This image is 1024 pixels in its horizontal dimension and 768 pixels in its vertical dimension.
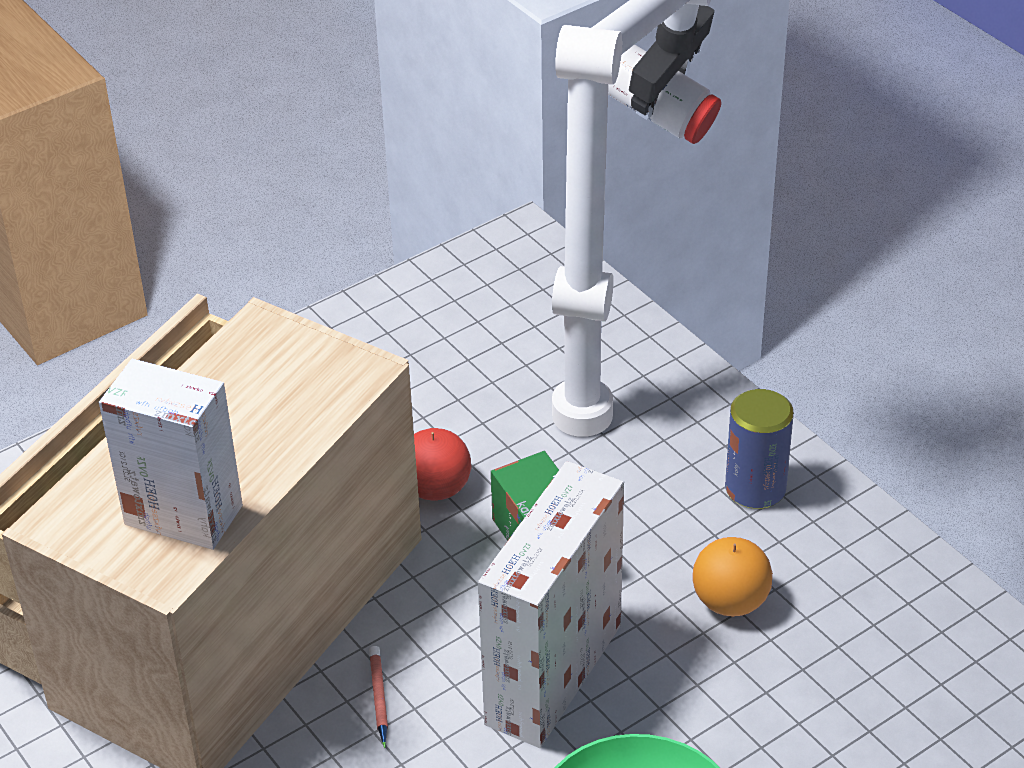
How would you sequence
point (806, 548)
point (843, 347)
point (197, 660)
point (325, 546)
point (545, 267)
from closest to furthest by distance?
point (197, 660) < point (325, 546) < point (806, 548) < point (545, 267) < point (843, 347)

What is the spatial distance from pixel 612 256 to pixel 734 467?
1.065m

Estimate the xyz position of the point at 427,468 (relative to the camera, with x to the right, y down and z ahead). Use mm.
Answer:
(-90, 90, 2253)

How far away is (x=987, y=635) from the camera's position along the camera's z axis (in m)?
2.148

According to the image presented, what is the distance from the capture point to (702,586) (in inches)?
84.29

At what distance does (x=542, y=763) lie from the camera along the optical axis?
204.2 cm

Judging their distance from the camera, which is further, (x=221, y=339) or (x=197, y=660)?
(x=221, y=339)

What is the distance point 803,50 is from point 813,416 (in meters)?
1.092

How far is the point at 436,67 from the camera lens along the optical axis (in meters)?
3.206

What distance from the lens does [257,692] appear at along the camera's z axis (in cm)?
205.2

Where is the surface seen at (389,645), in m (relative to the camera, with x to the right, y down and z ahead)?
(-0.124, 0.265, 2.154)

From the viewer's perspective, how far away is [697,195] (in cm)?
332.2

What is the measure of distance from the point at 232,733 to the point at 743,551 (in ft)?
1.763

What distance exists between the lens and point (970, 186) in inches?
158.94

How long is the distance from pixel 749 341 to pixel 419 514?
1506mm

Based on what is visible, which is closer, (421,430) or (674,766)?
(674,766)

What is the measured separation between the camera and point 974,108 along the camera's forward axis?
4221mm
